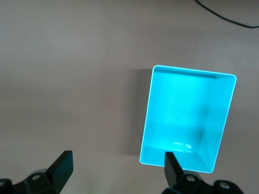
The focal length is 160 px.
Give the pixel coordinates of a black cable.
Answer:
[225,18]

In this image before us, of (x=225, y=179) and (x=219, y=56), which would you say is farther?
(x=225, y=179)

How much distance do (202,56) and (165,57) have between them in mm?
124

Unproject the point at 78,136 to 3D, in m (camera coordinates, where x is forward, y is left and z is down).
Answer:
(0.587, 0.196, 0.148)

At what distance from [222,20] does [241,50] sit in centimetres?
11.8

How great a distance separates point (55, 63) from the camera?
545mm

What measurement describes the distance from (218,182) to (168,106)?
0.45 meters

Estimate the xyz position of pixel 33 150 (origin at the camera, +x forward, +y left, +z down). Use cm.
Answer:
(61.0, 38.0, 20.7)

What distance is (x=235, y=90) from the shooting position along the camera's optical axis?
52.3 cm

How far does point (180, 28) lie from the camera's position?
50.1 cm

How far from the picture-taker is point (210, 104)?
0.53m

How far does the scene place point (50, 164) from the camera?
615mm

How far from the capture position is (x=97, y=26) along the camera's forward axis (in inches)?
20.27

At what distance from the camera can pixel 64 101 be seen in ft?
1.86

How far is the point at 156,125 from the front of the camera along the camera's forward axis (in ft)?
1.83

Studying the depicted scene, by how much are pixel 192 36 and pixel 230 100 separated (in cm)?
22.9

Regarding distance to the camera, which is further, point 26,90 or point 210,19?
point 26,90

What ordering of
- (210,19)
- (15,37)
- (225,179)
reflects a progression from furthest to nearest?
(225,179) > (15,37) > (210,19)
